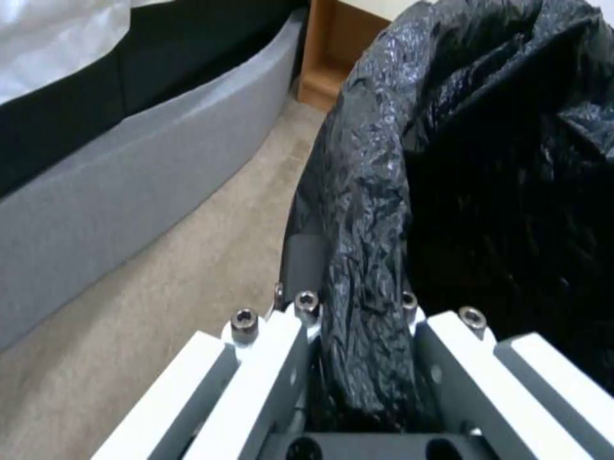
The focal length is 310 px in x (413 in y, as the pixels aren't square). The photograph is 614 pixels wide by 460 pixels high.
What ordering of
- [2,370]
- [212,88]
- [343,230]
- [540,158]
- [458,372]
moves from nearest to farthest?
[458,372] < [343,230] < [540,158] < [2,370] < [212,88]

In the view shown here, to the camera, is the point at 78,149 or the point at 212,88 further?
the point at 212,88

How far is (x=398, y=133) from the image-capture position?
117 millimetres

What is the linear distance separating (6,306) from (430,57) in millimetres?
543

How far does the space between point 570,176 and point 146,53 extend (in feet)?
1.760

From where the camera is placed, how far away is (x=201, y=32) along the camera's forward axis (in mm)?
591

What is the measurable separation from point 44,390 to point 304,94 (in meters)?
0.929

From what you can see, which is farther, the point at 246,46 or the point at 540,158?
the point at 246,46

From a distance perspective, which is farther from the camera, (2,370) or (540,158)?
(2,370)

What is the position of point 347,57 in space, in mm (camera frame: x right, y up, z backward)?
(158, 531, -1280)

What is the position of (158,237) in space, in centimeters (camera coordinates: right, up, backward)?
(-29.3, -1.1, -60.7)

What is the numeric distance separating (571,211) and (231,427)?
21.8cm

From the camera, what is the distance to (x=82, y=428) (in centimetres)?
40.0

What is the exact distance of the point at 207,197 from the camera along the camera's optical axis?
70.4 cm

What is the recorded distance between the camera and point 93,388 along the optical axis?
430 mm

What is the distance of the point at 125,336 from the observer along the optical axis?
1.584ft

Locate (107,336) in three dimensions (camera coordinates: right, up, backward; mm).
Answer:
(-309, -123, -477)

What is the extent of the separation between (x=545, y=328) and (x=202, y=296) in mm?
495

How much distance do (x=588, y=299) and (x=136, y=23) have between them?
1.814 ft

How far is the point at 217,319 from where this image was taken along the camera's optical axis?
21.11 inches

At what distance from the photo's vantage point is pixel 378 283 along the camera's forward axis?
0.309 ft

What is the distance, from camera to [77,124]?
41.2 centimetres

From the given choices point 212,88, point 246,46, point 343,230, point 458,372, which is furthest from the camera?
point 246,46
